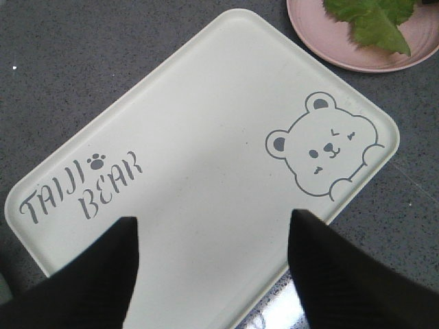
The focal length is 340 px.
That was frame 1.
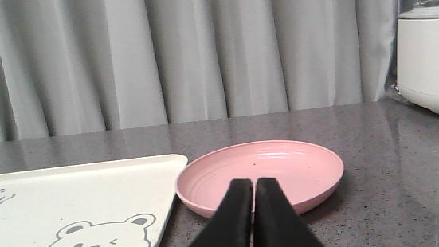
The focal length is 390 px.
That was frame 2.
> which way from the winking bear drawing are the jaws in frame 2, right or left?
Right.
